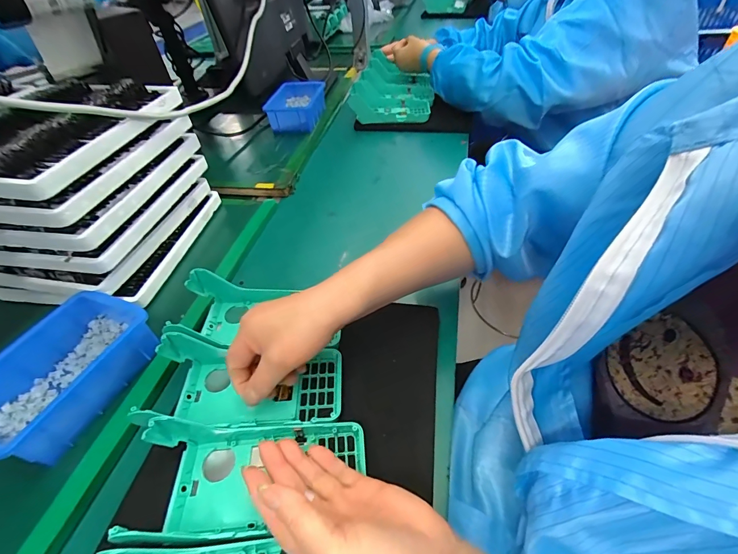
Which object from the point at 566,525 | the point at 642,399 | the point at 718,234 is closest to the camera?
the point at 718,234

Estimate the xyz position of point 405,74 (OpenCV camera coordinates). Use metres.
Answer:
(0.088, -0.486, 0.854)

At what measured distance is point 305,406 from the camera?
33.3 cm

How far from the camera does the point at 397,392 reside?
0.35m

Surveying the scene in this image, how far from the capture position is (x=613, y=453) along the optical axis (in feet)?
0.52

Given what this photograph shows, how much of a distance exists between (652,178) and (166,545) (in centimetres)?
38.6

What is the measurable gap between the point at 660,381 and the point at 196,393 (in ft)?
1.23

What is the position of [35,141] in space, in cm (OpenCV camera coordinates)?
(-32.1, -13.0, 34.3)

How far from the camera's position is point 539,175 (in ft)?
0.93

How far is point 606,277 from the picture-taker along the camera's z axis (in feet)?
0.55

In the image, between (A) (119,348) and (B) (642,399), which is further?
(A) (119,348)

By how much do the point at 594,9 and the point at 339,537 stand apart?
0.82 metres

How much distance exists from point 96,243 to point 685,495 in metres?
0.46

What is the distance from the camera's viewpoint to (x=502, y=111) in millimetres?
657

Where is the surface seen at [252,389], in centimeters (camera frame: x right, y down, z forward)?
(-9.8, 9.5, 30.2)

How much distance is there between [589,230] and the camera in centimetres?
23.1

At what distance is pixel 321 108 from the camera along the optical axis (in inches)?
29.46

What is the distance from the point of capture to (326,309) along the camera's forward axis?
0.29m

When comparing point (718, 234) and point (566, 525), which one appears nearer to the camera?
point (718, 234)

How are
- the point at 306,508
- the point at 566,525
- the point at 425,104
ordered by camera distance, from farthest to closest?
the point at 425,104 > the point at 306,508 > the point at 566,525

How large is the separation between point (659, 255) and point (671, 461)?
8.4 centimetres

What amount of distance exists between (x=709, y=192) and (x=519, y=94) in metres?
0.57

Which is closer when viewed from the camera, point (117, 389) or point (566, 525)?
point (566, 525)
